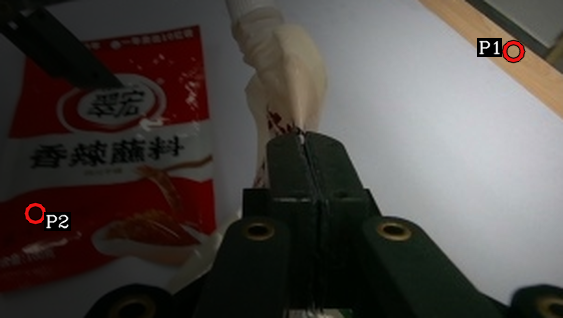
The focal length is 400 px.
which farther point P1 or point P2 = Point P1.
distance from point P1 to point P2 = 49.9 centimetres.
